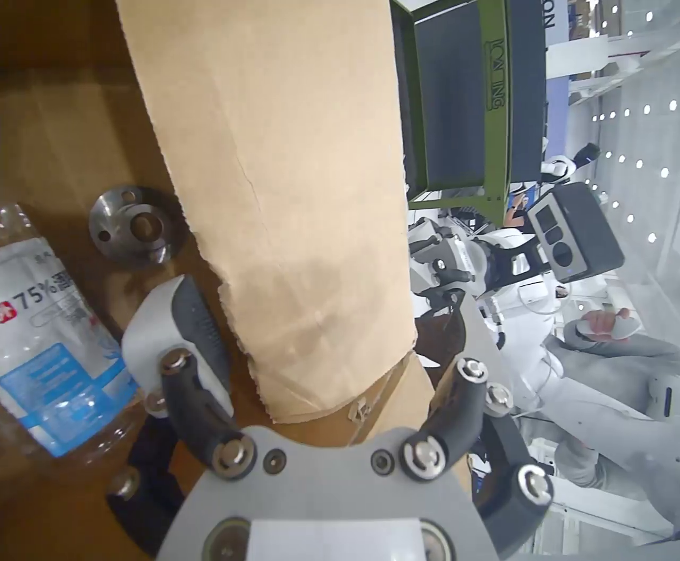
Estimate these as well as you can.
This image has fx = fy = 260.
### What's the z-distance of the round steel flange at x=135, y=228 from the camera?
around 17.1cm

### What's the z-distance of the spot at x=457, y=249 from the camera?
around 23.5cm

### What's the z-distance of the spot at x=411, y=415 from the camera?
around 17.0cm

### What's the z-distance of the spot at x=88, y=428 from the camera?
around 11.5cm

